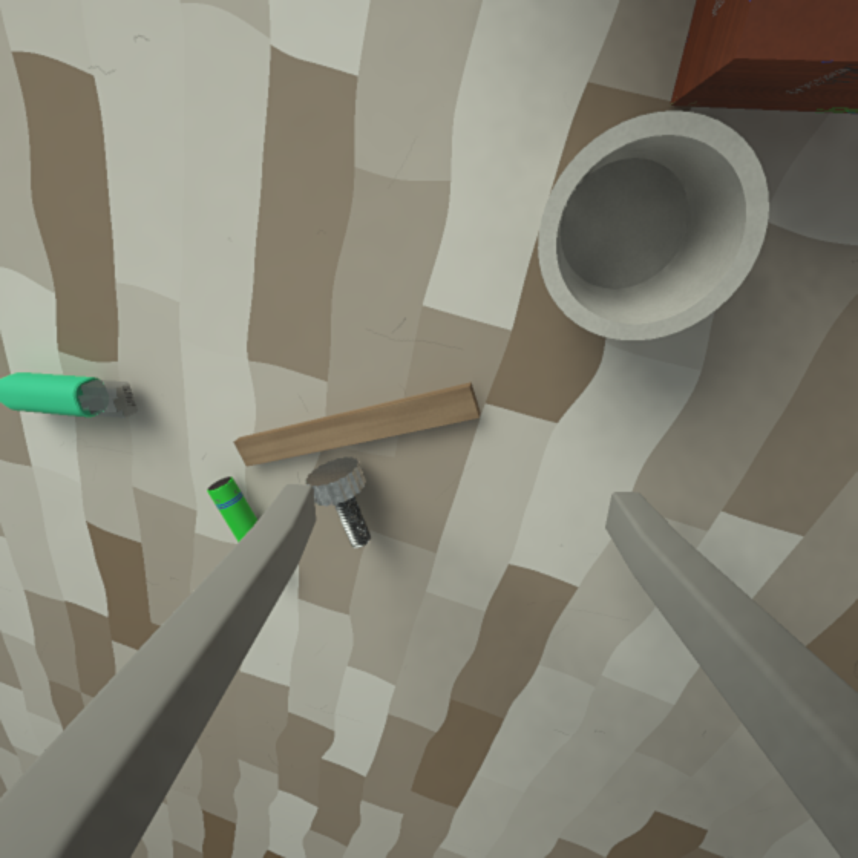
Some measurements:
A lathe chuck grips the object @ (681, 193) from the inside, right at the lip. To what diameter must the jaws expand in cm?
3.2 cm
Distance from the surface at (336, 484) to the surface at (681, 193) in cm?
12.3 cm
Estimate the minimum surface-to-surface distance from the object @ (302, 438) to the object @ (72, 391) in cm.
3.9 cm
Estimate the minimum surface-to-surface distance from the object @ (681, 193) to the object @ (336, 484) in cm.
8.5 cm
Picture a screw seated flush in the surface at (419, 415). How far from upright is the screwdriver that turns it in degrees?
0 deg
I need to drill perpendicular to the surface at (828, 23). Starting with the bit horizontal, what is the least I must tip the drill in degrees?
90 deg
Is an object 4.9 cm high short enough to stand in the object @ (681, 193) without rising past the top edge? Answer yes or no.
no
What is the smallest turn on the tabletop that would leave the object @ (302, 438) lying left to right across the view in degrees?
19 deg
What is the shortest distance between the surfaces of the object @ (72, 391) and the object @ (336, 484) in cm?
7.2 cm
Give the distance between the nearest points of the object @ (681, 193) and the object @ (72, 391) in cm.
15.1 cm
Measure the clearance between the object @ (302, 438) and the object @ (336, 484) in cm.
0.5 cm
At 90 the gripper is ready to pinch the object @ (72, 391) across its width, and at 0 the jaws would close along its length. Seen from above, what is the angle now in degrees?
2 deg
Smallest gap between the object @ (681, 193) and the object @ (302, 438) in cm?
4.0 cm
